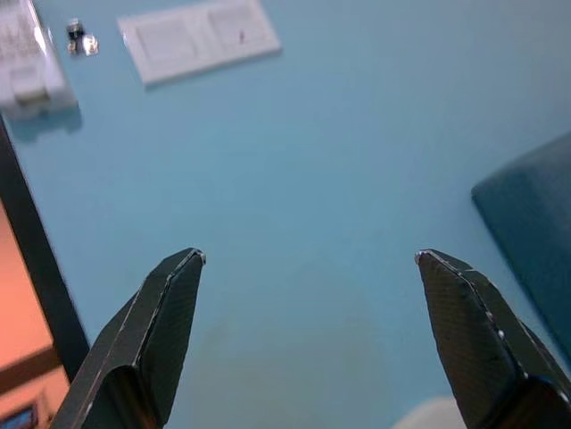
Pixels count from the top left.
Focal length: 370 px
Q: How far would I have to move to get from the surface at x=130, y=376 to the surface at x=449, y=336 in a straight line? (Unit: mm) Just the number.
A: 74
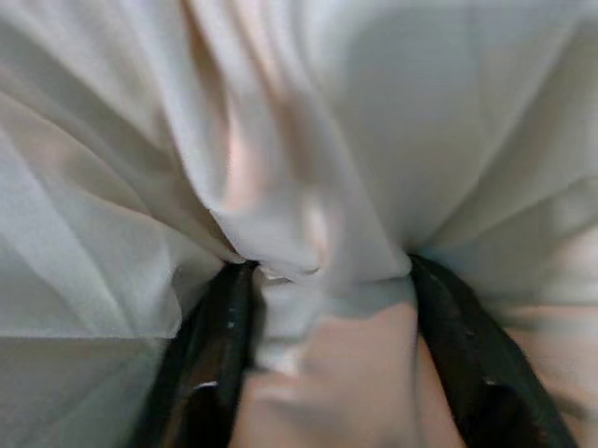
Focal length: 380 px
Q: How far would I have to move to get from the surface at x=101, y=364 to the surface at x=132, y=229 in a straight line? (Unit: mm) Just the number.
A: 29
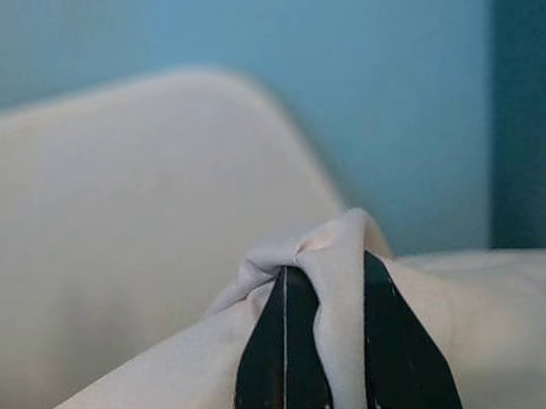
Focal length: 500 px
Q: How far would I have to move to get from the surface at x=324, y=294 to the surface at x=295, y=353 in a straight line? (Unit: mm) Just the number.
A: 12
